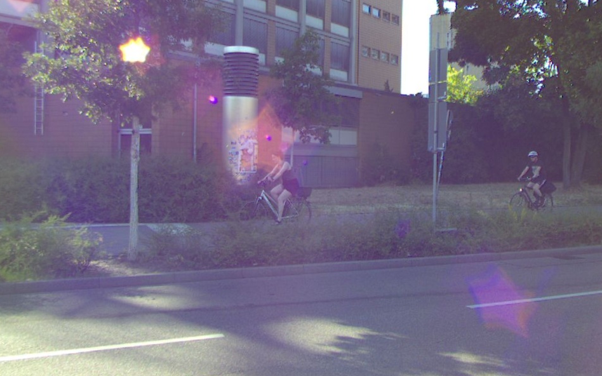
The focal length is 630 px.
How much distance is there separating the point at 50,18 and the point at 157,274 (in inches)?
146

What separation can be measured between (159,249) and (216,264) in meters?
0.98

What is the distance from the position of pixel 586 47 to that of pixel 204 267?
724 inches

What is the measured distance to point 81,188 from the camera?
1494 centimetres

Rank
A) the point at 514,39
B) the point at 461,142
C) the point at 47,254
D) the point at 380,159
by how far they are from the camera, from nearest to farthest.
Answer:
the point at 47,254, the point at 514,39, the point at 380,159, the point at 461,142

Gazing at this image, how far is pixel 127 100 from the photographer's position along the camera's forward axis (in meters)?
9.21

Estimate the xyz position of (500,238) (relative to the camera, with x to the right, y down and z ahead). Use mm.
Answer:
(3815, 934, 11940)

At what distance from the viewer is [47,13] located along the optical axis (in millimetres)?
8539

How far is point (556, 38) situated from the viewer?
25.1 meters

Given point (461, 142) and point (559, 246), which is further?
point (461, 142)

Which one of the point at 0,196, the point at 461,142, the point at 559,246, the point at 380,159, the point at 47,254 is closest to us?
the point at 47,254

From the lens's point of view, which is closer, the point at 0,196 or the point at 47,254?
the point at 47,254

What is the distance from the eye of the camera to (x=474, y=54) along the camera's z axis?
3299 cm

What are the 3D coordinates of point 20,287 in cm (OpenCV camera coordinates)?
(-354, 121, 817)

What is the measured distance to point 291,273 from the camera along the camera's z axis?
30.7 ft

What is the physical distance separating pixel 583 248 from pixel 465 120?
22.6 metres

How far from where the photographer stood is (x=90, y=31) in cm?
894

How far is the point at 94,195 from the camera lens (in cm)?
1505

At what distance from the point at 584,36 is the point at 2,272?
66.8 ft

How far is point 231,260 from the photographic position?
975 cm

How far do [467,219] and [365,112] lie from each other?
19.6 meters

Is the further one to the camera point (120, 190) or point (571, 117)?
point (571, 117)

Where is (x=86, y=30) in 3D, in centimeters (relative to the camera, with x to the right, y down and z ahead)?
(-298, -212, 888)
